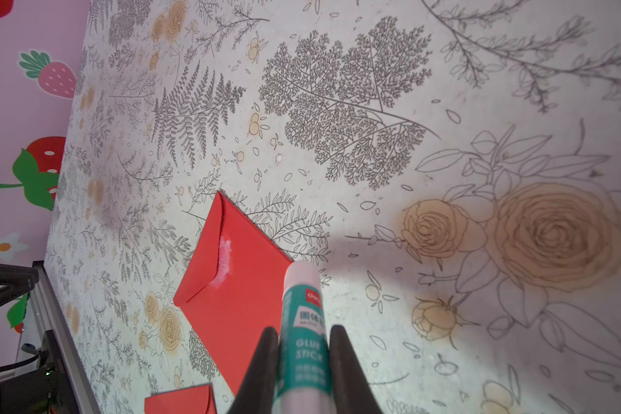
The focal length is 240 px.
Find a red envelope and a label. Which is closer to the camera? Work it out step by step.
Red envelope: at (227, 297), depth ≈ 19.0 cm
Label: at (303, 370), depth ≈ 7.4 cm
Comparison: 7.4 < 19.0
Closer to the camera: label
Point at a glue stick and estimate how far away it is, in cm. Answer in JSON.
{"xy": [305, 405], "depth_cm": 6.6}
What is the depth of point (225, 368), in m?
0.188
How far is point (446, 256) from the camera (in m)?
0.114
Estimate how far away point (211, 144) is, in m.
0.219
